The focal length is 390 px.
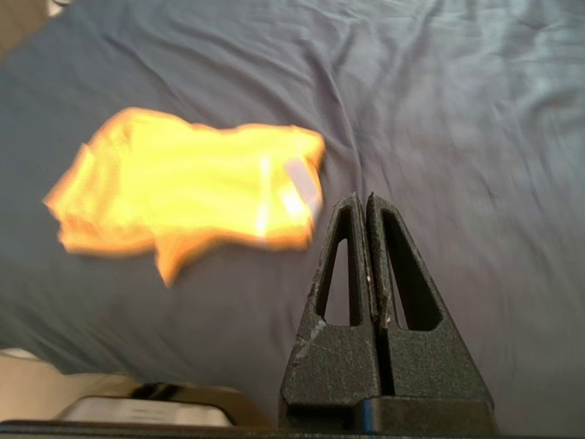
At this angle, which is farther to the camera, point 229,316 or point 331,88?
point 331,88

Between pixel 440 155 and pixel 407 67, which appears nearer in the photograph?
pixel 440 155

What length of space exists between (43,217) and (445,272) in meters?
0.482

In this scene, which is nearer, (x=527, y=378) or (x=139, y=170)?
(x=527, y=378)

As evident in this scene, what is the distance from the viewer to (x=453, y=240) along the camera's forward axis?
0.419 meters

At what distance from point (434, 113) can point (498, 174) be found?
0.470ft

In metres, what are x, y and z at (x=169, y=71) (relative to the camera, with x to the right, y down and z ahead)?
(-0.203, -0.246, 0.673)

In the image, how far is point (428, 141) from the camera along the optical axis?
519mm

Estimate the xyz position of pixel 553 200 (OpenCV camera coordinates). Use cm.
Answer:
(30.4, -2.2, 43.1)

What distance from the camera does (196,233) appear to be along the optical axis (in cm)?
44.5

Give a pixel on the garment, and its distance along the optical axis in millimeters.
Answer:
(180, 183), 470 millimeters

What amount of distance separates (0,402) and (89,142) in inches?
29.31

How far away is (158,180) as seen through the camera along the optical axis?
1.558 feet

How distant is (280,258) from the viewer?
43.9 centimetres

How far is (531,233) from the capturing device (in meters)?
0.411

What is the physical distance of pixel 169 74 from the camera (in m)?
0.665

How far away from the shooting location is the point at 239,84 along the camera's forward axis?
0.638 meters

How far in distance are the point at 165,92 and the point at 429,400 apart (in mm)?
655
